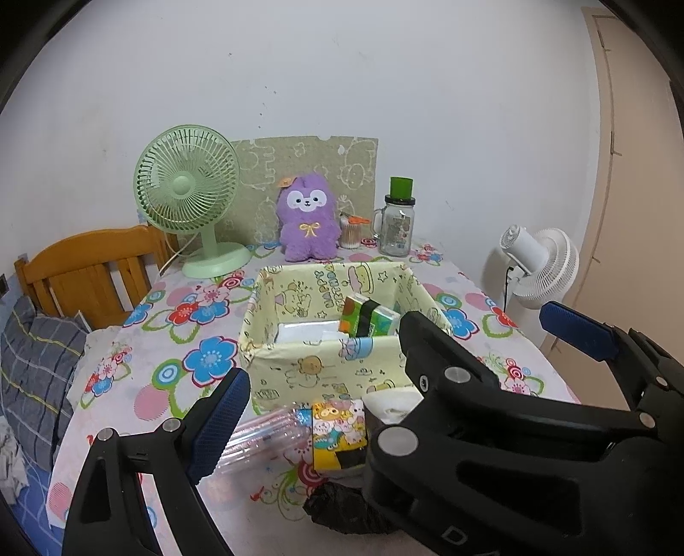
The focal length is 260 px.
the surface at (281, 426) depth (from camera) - 22.2 centimeters
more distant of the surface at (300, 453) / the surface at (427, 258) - The surface at (427, 258)
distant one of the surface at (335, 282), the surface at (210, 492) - The surface at (335, 282)
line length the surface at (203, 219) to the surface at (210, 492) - 44.4 centimeters
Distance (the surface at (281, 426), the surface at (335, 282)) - 19.3 centimeters
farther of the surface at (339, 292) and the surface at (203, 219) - The surface at (203, 219)
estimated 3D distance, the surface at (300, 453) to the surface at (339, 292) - 20.9 centimeters
